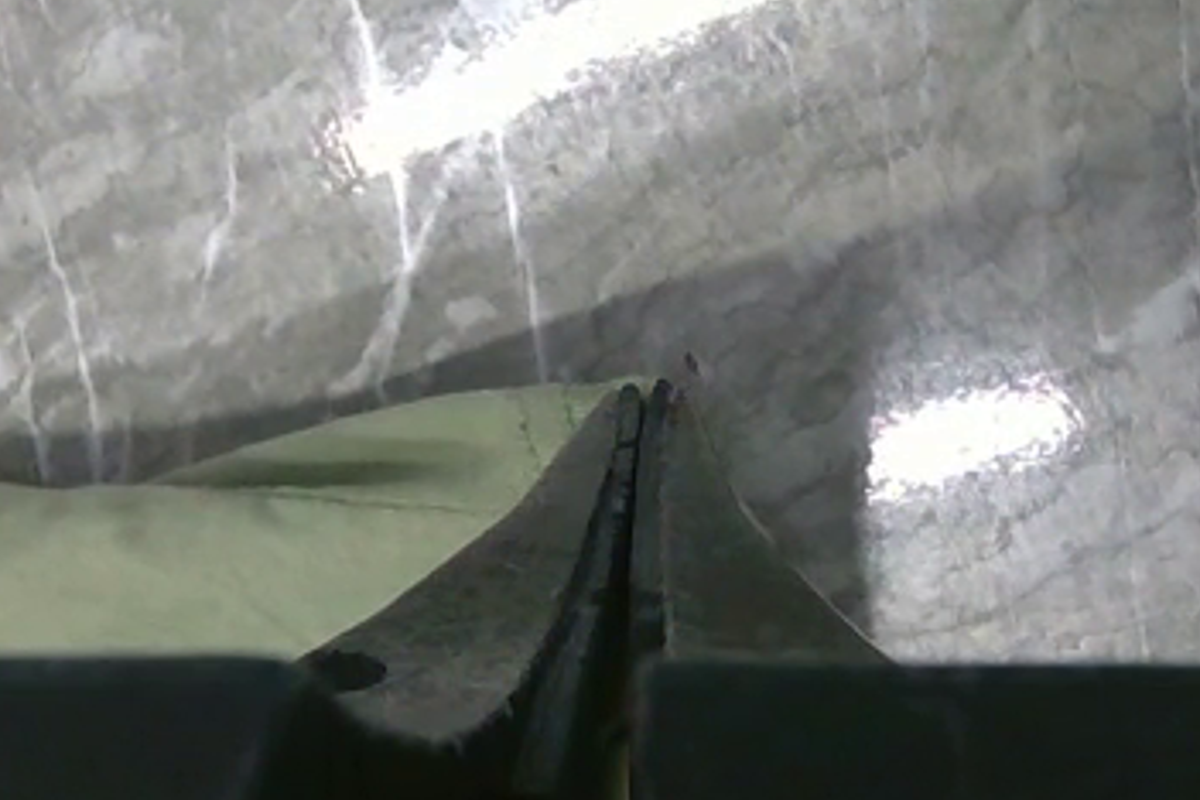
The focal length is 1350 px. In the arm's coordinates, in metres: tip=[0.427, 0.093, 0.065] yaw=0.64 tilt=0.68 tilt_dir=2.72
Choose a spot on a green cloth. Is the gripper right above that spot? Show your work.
Green cloth: at (282, 541)
Where the gripper would land: (793, 289)
Offset right in the image ≈ -0.089 m
Offset up in the image ≈ -0.052 m
Image right, in the arm's axes = (cos(yaw), sin(yaw)) = (cos(0.64), sin(0.64)) = (0.802, 0.597)
Image up, in the arm's axes = (-sin(yaw), cos(yaw)) = (-0.597, 0.802)
Move = offset right × image right + offset up × image up = -0.089 × (0.802, 0.597) + (-0.052) × (-0.597, 0.802) = (-0.040, -0.095) m
Goal = tip + move = (0.427, 0.093) + (-0.040, -0.095) = (0.387, -0.002) m
Length of the move = √((-0.040)² + (-0.095)²) = 0.103 m
Lined up (within 0.02 m)? 0.103 ≥ 0.02, so no
